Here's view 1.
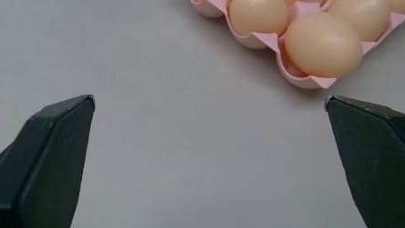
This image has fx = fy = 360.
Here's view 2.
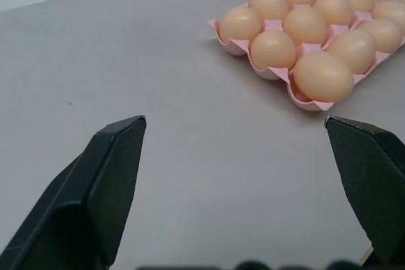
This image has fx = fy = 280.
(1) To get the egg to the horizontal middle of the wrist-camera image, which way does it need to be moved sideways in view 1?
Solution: left
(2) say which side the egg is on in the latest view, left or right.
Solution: right
